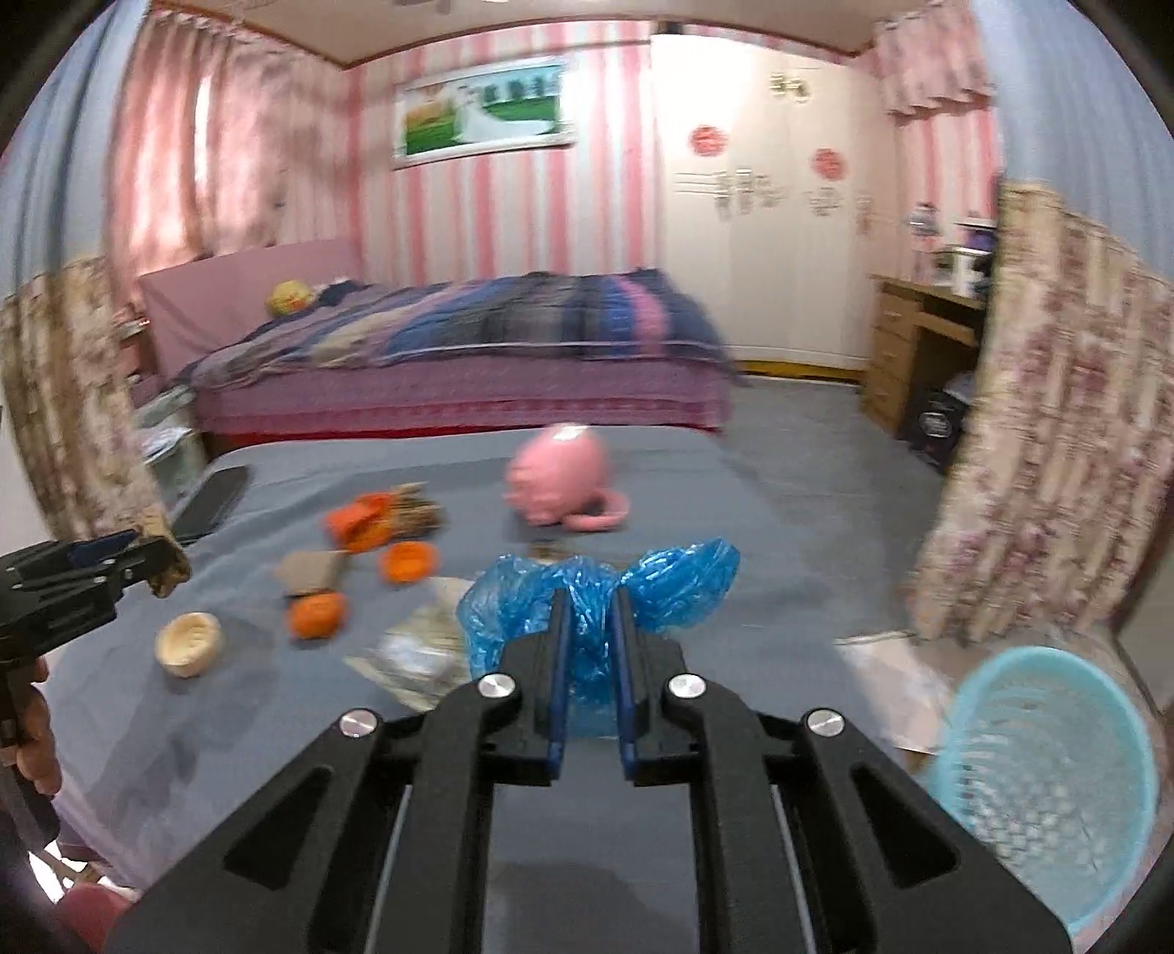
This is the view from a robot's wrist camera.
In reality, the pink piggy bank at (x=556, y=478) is 9 cm wide.
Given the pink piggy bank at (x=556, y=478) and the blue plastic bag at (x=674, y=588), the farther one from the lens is the pink piggy bank.
